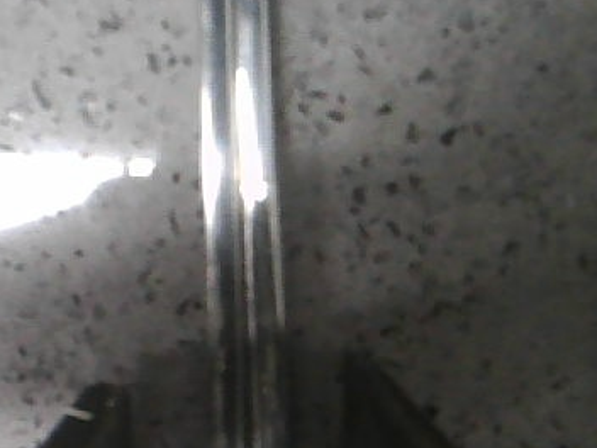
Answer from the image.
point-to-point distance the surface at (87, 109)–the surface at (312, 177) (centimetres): 3.2
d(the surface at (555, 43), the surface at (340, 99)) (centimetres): 2.9
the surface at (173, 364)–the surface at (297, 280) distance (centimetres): 2.2
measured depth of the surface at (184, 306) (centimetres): 12.0
